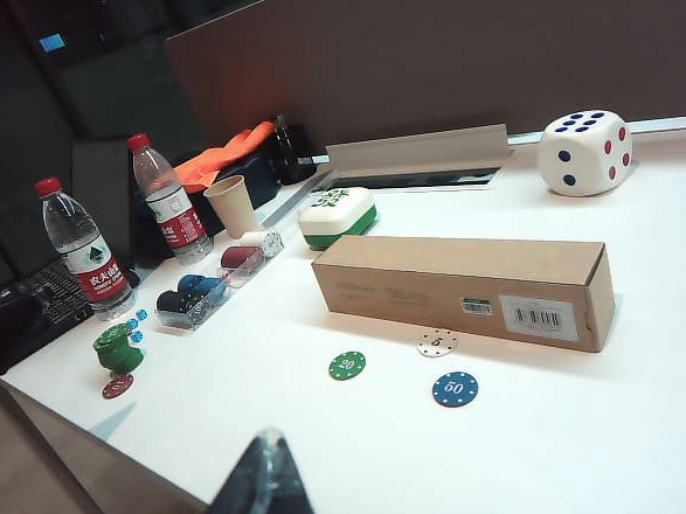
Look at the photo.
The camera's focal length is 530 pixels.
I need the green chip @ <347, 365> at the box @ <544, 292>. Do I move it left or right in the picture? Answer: right
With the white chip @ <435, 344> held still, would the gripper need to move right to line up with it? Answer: yes
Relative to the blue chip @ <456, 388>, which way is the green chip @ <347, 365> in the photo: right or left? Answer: left
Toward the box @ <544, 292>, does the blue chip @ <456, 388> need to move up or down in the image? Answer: up
